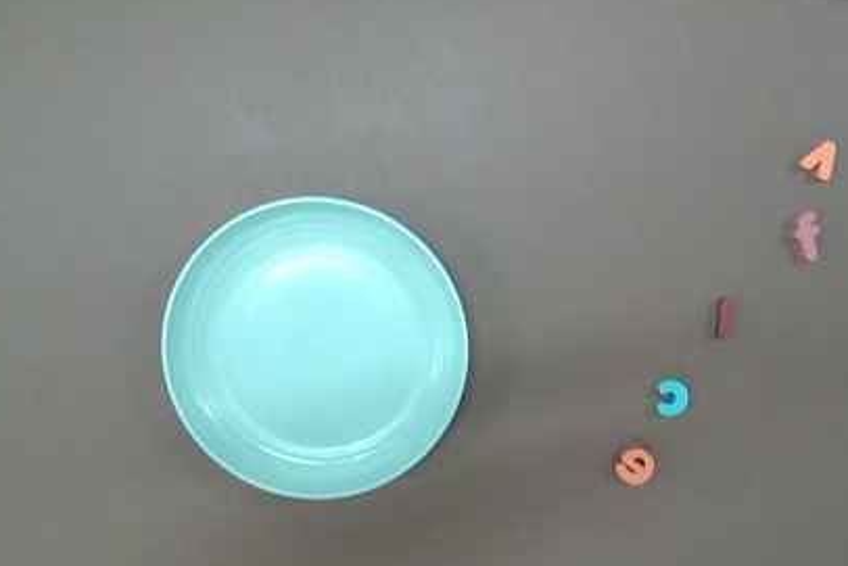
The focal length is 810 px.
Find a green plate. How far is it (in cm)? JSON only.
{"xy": [316, 347], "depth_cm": 54.1}
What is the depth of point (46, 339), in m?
0.538
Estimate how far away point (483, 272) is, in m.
0.547
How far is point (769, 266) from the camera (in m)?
0.555
